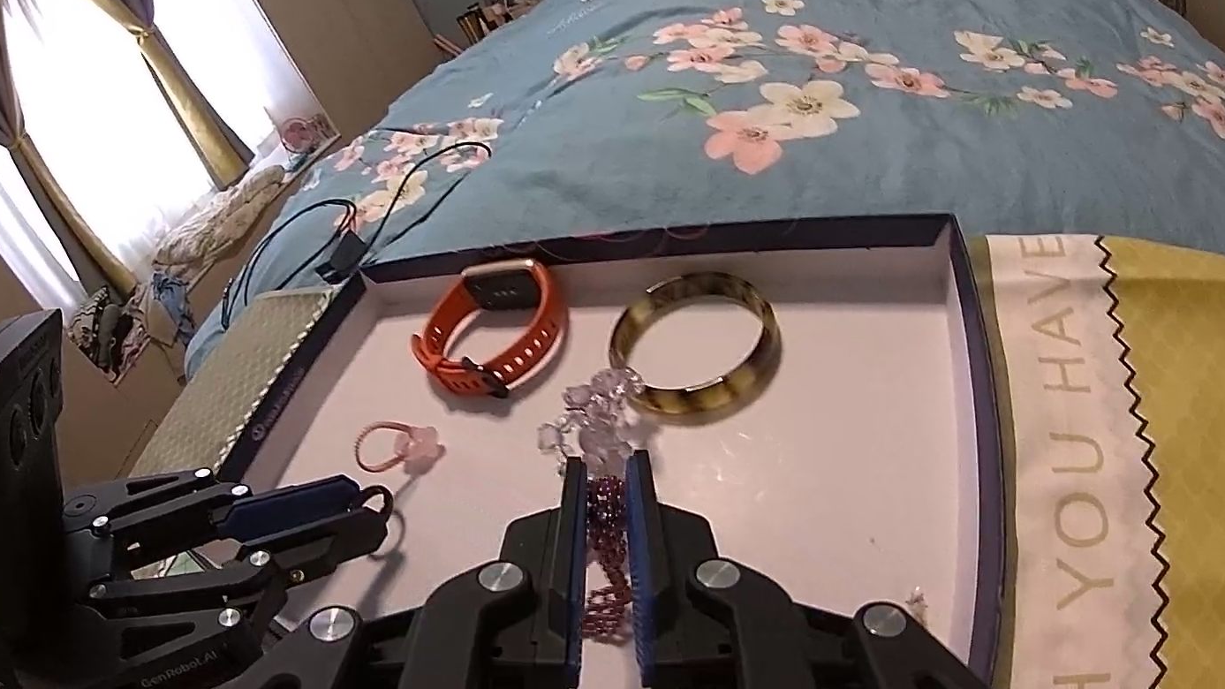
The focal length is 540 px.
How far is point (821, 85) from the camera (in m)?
0.43
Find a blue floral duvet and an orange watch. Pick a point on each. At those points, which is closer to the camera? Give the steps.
Blue floral duvet: at (858, 41), depth ≈ 53.6 cm
Orange watch: at (519, 283), depth ≈ 23.8 cm
Compare the depths: 23.8 < 53.6
Closer to the camera: orange watch
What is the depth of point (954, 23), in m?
0.53
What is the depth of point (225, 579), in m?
0.12
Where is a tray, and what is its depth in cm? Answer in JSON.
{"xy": [858, 483], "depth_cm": 14.0}
